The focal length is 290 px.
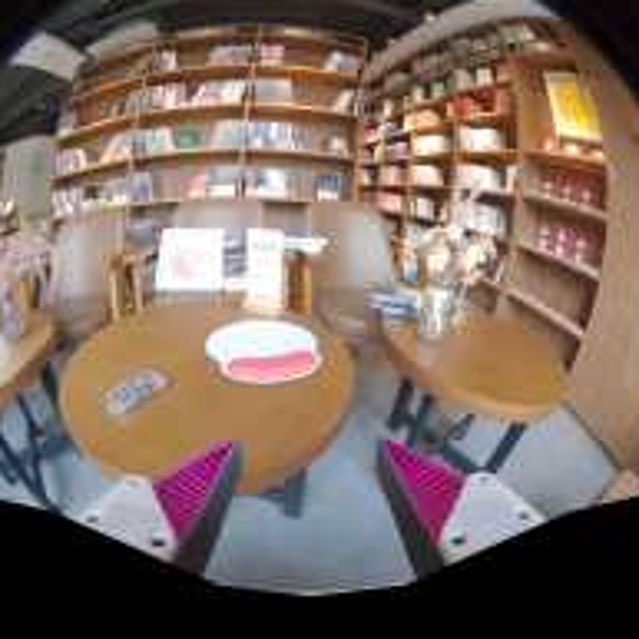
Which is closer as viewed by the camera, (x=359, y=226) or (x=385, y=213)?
(x=359, y=226)

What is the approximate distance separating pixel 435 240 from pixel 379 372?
3.515 ft

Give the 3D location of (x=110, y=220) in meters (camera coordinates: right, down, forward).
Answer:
(-1.022, -0.508, 1.088)

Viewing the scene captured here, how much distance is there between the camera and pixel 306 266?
1.07m

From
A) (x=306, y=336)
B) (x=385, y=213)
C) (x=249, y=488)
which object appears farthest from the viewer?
(x=385, y=213)

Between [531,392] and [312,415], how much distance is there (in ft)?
1.66

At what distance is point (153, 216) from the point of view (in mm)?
2016

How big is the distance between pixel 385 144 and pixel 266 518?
4.40m

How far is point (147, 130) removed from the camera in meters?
1.52

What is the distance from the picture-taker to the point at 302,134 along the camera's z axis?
6.924ft

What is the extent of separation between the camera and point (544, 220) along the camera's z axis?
160.9 cm

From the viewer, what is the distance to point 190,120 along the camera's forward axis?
1795 millimetres

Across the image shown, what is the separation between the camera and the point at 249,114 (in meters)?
1.84

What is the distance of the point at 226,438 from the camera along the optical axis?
1.159 feet

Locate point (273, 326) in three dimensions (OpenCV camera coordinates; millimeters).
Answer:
(-110, 15, 686)

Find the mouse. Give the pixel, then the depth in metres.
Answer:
[134, 389], 0.384 metres

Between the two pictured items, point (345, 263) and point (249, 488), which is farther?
point (345, 263)

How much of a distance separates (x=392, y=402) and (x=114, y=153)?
2594 millimetres
